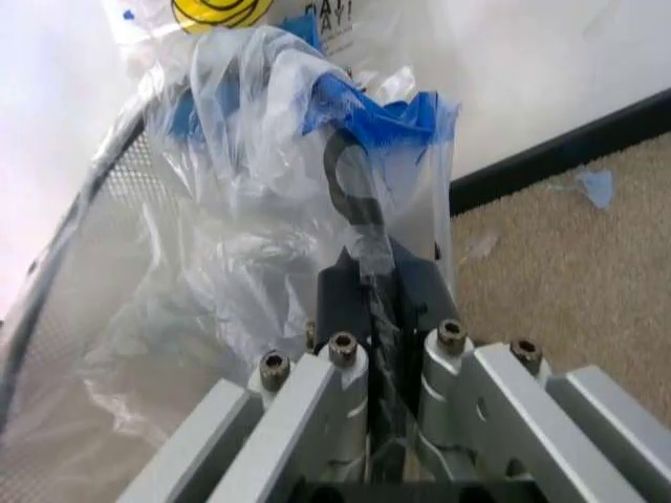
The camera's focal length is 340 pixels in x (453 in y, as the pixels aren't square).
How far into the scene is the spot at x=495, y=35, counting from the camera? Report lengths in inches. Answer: 15.1 inches
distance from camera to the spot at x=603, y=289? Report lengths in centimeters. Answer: 39.7 centimeters
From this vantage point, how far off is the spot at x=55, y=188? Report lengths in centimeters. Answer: 51.6 centimeters
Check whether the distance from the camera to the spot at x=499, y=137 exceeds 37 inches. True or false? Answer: false
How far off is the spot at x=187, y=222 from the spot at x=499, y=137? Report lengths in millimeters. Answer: 433 millimeters
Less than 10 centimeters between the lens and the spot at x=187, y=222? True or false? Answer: false
